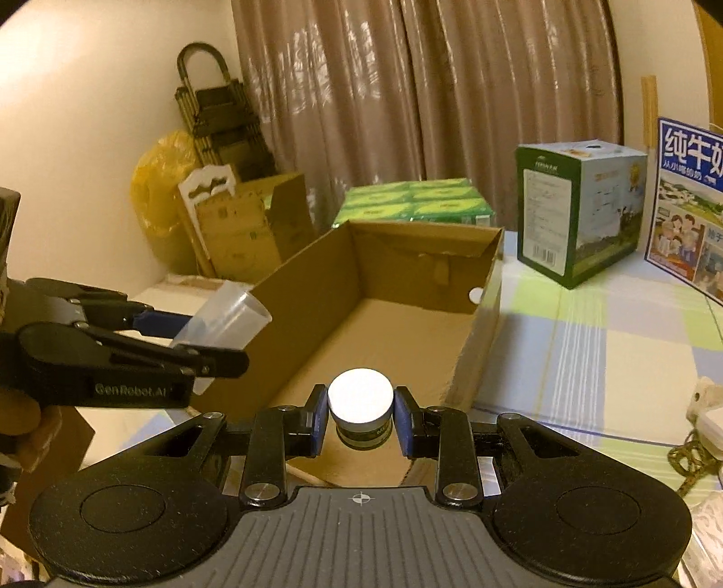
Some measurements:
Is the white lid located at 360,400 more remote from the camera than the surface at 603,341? no
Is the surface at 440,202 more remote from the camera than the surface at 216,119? no
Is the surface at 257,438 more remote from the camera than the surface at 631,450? no
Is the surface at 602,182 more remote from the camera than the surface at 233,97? no
